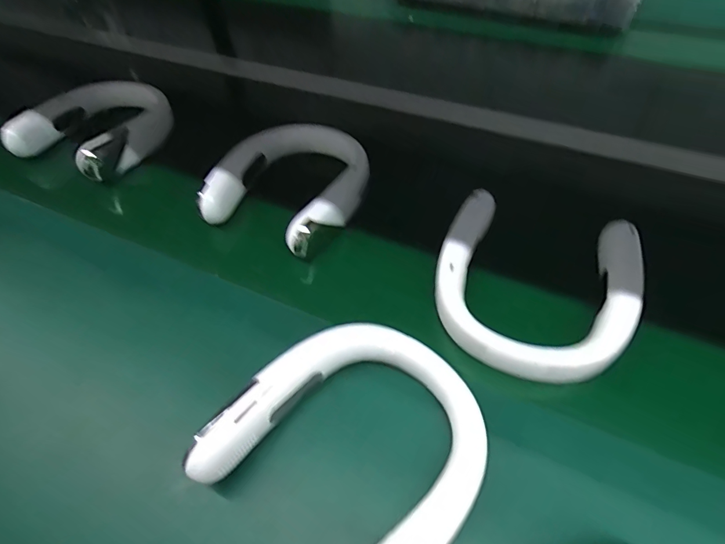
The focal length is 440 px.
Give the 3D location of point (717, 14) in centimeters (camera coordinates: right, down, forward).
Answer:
(86.5, -62.9, 106.1)

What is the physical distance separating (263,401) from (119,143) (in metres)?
0.469

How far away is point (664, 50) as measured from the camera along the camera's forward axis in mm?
1162

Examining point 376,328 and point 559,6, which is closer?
point 376,328

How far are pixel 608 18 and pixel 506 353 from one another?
79.2 cm

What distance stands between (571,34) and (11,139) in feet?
3.504

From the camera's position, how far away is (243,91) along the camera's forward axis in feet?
4.899

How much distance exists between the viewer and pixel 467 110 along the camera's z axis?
1.029m

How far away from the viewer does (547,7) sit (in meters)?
0.888

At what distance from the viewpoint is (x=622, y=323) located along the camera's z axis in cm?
39.6

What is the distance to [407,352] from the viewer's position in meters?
0.393

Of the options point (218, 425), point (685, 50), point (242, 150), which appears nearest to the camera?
point (218, 425)

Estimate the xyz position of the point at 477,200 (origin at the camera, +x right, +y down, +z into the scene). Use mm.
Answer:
(131, -81, 496)

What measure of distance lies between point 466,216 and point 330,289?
63.6 centimetres

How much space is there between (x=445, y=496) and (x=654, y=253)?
0.601 meters

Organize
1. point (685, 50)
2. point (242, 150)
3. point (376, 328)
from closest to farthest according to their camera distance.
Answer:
point (376, 328)
point (242, 150)
point (685, 50)

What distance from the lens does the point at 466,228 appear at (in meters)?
0.478

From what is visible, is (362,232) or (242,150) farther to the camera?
(362,232)

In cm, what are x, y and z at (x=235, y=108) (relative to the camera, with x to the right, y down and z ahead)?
(-45.3, -58.1, 154.7)

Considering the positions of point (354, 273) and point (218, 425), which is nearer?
point (218, 425)

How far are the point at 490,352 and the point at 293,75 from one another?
4.201 ft

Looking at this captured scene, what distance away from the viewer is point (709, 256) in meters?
0.669

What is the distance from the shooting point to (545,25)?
3.135 ft
